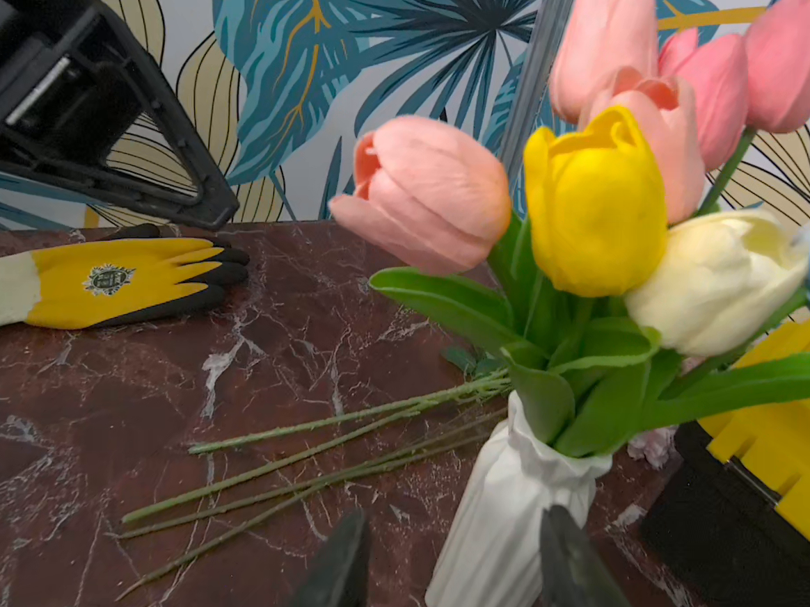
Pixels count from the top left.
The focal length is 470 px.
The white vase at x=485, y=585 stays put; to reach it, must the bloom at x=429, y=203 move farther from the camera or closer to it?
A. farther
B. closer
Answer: A.
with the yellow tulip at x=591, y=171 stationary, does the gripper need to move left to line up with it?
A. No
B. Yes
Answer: A.
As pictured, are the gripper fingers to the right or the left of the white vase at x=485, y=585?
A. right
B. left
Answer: B.
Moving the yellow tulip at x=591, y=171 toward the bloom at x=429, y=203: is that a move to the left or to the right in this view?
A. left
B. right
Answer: A.
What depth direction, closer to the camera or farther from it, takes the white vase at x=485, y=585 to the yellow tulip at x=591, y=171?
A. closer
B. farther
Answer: A.
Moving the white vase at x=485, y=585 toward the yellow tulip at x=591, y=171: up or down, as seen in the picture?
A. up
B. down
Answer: A.
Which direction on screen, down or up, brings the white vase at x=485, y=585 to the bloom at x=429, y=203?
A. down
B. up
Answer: B.
